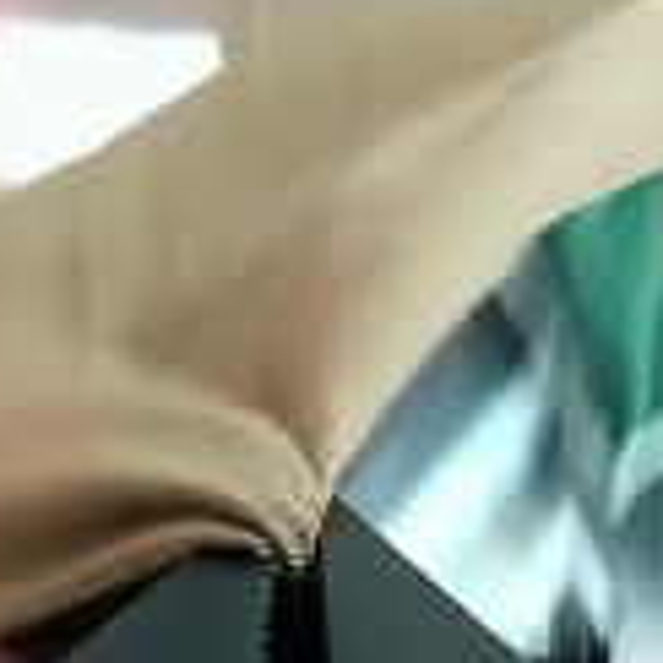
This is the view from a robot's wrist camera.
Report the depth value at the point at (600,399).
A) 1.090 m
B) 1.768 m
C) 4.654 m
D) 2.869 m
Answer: A) 1.090 m
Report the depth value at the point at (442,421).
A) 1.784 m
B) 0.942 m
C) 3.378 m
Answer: B) 0.942 m
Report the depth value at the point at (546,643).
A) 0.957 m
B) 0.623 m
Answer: A) 0.957 m
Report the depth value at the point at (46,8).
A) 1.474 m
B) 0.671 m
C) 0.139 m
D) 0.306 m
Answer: B) 0.671 m
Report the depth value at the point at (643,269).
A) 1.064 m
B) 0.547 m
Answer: A) 1.064 m
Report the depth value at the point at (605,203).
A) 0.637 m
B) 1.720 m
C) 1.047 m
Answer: C) 1.047 m
